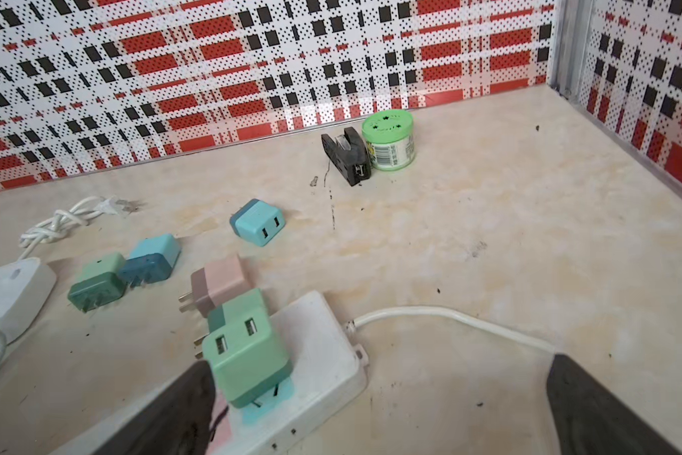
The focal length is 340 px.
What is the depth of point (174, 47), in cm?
55.1
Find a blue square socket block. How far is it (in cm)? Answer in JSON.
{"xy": [255, 223], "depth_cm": 36.5}
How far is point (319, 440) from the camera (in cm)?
22.0
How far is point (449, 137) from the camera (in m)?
0.480
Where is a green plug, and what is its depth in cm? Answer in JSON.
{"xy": [98, 288], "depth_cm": 33.8}
